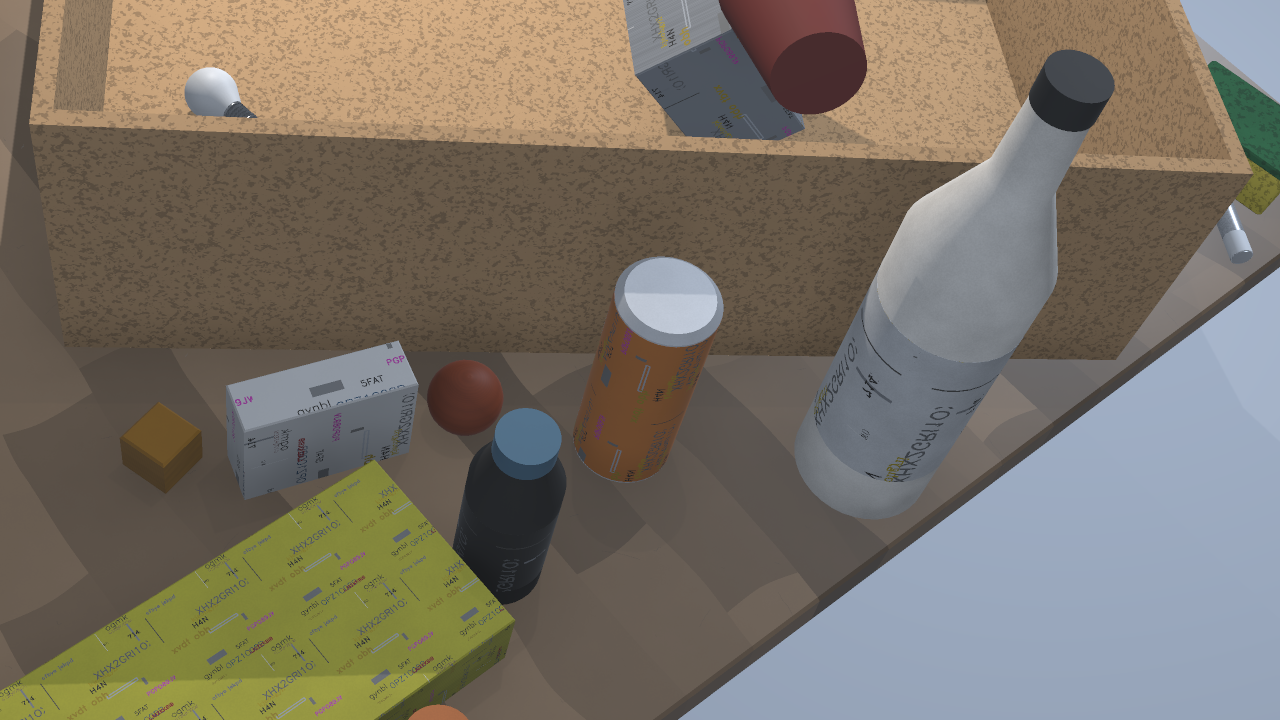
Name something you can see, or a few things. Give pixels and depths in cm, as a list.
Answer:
- battery [1234, 236]: 105.1 cm
- ball [465, 397]: 84.1 cm

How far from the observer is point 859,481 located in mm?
862

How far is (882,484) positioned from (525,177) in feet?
0.813

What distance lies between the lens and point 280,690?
2.387 feet

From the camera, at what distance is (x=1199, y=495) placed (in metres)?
2.086

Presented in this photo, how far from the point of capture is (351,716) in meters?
0.727

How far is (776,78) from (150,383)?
0.359 meters

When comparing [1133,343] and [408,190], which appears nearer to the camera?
[408,190]

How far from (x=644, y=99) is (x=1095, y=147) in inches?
10.94

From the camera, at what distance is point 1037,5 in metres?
1.074

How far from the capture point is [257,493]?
2.705ft

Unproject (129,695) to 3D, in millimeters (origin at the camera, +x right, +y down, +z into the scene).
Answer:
(-221, 145, 713)

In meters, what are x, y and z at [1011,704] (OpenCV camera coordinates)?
(0.421, 0.390, 1.864)

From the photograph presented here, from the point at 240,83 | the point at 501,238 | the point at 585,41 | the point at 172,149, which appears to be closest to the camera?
the point at 172,149

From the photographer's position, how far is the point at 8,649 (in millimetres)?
759

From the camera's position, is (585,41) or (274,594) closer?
(274,594)

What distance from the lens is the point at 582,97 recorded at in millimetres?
1025

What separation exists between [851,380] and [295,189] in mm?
287
